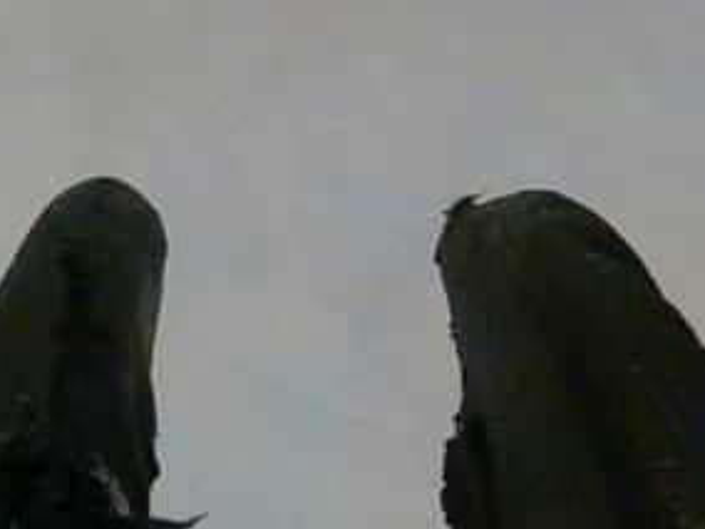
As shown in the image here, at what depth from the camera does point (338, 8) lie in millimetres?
382

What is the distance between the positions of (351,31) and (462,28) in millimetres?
41

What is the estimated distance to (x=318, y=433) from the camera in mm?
265

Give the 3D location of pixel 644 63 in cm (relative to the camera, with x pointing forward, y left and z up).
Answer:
(36.3, -10.1, 7.1)

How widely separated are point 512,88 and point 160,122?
0.122 m

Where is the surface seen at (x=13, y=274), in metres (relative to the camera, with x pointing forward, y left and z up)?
(0.083, 0.028, -0.001)

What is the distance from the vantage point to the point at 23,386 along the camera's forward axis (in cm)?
6.9

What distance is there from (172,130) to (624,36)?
6.61 inches

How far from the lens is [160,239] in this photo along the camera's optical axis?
0.103 metres

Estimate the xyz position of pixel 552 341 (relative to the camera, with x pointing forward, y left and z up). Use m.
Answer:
(0.079, -0.015, -0.006)

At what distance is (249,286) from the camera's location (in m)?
0.293

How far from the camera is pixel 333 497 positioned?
25.5cm

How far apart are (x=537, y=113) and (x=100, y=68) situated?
153 millimetres

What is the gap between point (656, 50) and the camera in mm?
368

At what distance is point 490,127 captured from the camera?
340mm

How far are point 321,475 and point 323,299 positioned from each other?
5.4cm

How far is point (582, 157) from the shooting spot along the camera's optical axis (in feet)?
1.090

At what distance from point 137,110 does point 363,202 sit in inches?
3.39
